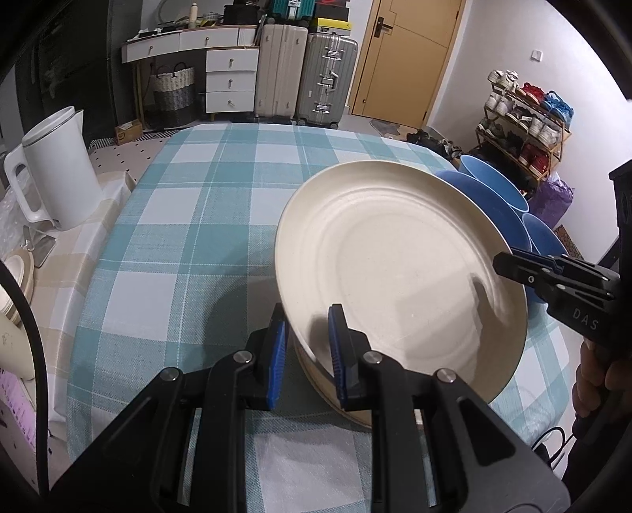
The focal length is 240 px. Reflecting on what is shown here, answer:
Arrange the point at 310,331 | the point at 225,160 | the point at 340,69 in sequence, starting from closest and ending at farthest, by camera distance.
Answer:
the point at 310,331, the point at 225,160, the point at 340,69

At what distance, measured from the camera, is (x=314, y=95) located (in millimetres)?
1668

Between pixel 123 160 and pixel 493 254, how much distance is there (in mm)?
1955

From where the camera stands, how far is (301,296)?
0.430 ft

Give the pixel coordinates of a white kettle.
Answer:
(55, 170)

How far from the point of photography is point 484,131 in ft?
5.043

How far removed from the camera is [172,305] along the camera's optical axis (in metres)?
0.208

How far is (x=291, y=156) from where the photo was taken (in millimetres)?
423

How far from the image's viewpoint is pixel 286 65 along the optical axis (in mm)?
1443

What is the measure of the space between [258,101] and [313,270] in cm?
195.7

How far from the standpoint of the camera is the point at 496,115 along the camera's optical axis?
140.0 centimetres

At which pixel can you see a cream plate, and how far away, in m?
[399,272], 0.160 m

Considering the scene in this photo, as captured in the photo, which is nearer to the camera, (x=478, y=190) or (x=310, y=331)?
(x=310, y=331)

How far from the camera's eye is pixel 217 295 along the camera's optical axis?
226 millimetres

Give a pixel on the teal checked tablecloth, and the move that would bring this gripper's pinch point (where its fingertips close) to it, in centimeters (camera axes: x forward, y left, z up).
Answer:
(205, 205), offset (17.7, 14.1, 9.2)

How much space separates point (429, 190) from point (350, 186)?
3.09 inches

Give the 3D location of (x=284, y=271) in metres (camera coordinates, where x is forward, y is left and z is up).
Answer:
(0.128, 0.013, -0.013)

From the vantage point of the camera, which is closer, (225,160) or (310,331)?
(310,331)

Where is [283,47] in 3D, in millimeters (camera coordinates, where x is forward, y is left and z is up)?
(1321, 192, 1463)

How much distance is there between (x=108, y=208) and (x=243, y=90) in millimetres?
1628
